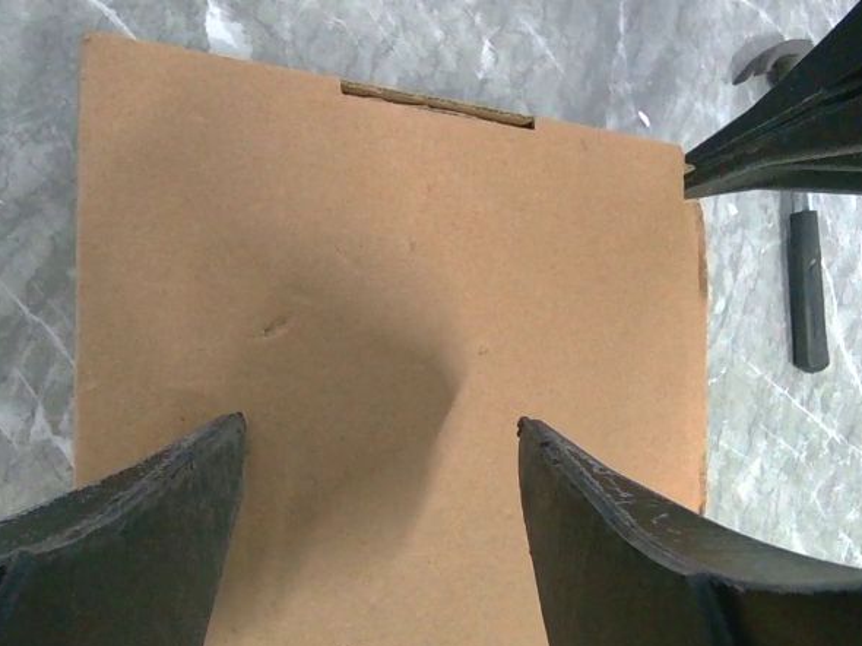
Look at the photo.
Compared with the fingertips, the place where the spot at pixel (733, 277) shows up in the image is higher.
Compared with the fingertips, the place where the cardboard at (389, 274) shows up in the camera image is higher.
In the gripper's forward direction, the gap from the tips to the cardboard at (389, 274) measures 4 cm.
